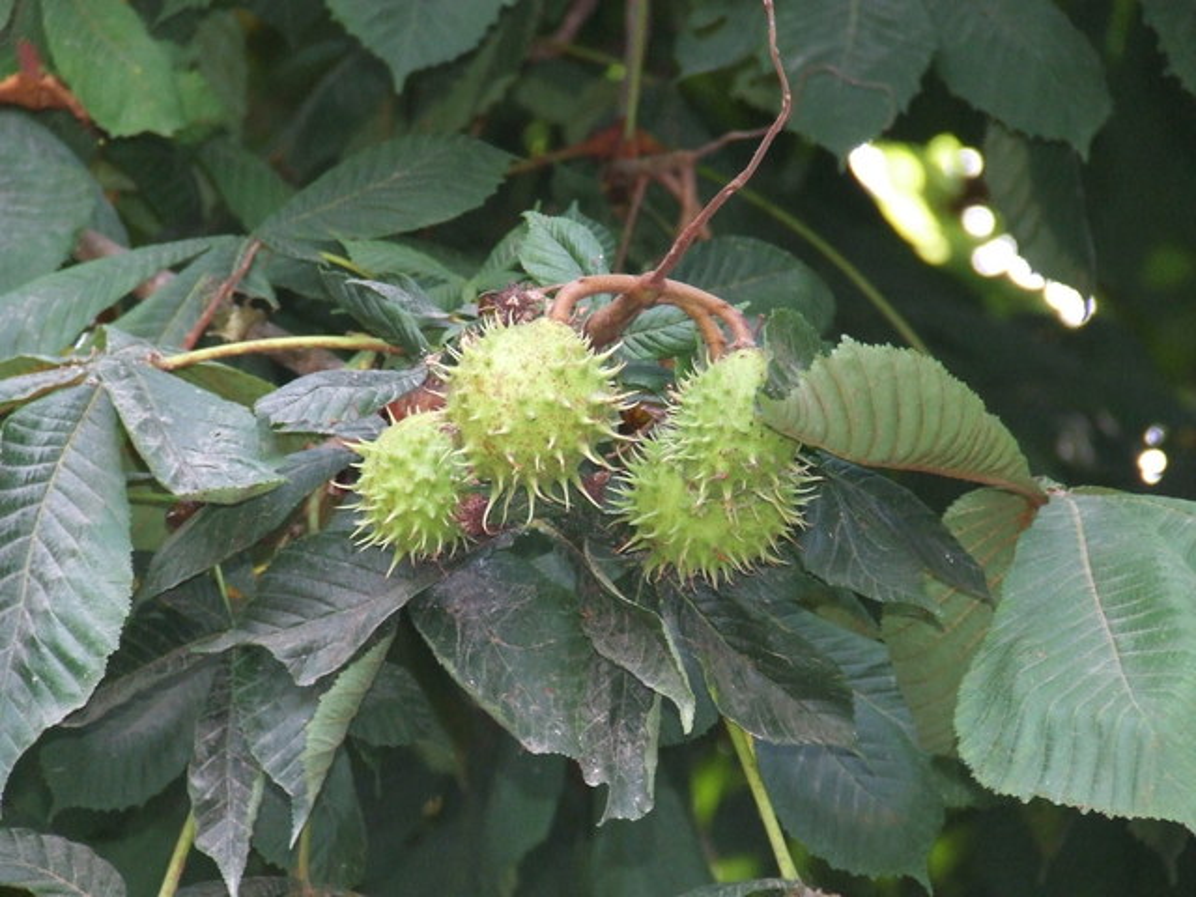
- teleop here, will the spiky green seed pod near <714, 479> fit between the pads at 2 cm open?
= No.
- What's the length of the vector from the dark green leaf near <542, 673> to the green leaflet near <899, 417> in centimeters? Digits only.
= 13.0
- In this picture, how far from the camera is the spiky green seed pod near <714, 479> in centimeters? Digits only.
= 70.3
